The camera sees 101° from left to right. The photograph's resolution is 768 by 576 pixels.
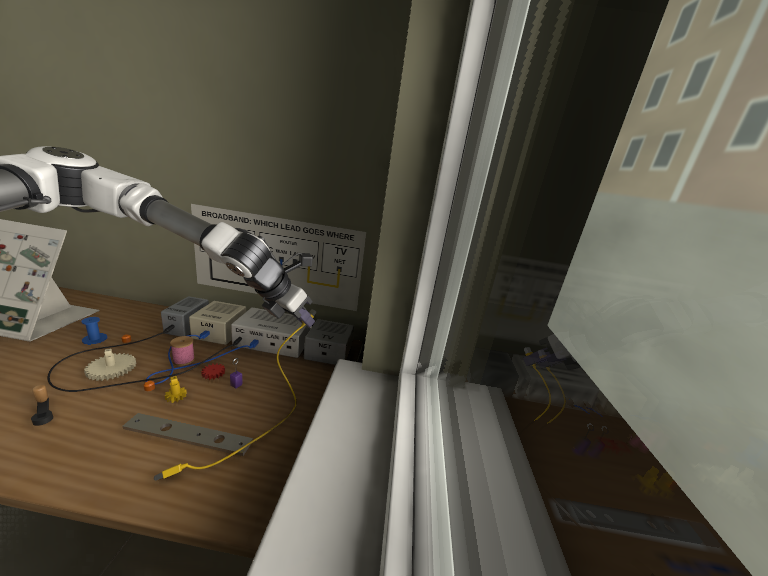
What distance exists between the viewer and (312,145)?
2.821 ft

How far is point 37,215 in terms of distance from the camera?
102.2 centimetres

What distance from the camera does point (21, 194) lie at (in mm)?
482

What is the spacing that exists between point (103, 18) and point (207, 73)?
28.6 centimetres

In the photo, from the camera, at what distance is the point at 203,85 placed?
2.741 ft

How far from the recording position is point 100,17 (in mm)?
805

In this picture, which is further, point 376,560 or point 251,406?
point 251,406

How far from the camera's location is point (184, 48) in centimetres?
80.9

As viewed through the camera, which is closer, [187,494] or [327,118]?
[187,494]

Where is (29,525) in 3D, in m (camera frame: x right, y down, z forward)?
(-1.217, 0.815, 1.080)

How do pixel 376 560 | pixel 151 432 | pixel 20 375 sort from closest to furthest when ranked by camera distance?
pixel 376 560 < pixel 151 432 < pixel 20 375

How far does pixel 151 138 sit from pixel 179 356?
2.052 feet

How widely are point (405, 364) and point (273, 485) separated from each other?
12.52 inches

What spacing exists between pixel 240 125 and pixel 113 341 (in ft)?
2.255

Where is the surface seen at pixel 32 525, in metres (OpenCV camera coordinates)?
(-1.208, 0.816, 1.081)

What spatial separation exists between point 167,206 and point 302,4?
59.1 centimetres

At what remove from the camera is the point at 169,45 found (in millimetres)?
811

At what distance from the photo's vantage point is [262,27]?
77.6 centimetres

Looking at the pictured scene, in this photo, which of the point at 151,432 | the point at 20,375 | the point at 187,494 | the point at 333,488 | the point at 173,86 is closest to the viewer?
the point at 333,488

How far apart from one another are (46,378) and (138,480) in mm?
407

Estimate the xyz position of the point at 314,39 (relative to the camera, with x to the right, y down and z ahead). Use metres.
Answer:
(-0.171, -0.611, 0.773)

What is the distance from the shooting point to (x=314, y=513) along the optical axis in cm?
41.0

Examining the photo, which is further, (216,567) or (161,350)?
(216,567)
